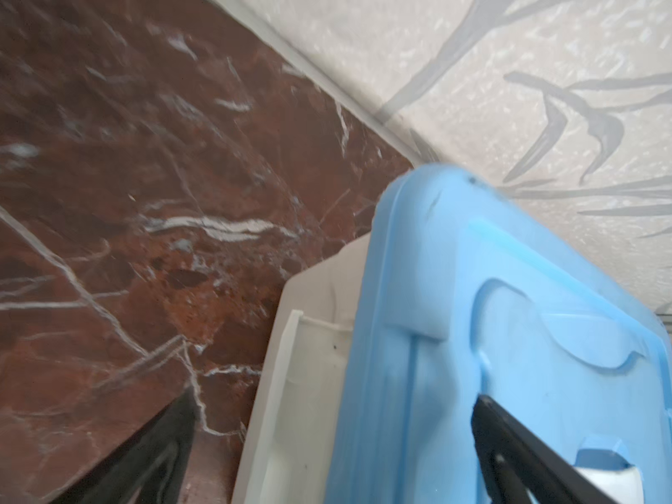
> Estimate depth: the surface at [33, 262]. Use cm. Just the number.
17.5
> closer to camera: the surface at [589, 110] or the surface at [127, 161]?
surface at [127, 161]
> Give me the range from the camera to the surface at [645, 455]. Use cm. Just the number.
19.3
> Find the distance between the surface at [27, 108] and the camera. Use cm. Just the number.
18.4
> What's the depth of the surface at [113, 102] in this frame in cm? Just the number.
21.1
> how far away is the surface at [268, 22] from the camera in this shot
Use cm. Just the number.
31.2
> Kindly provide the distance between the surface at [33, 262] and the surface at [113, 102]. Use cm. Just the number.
11.9
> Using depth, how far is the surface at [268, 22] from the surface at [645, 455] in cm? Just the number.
47.7
